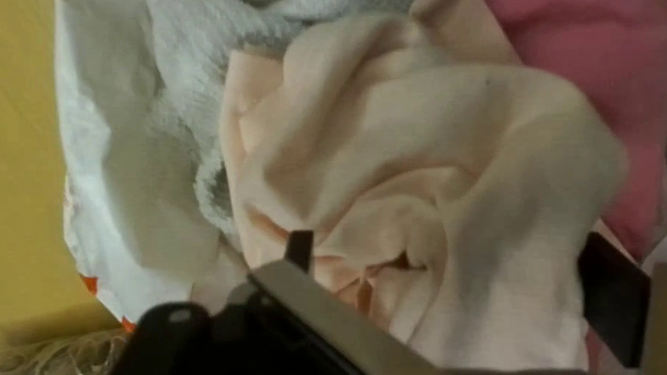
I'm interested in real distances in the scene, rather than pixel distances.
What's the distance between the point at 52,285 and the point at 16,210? 7 cm
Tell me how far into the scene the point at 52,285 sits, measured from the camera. 43 cm
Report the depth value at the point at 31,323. 46 cm
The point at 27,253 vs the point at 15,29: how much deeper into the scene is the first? 9 cm
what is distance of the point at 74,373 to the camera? 37 cm
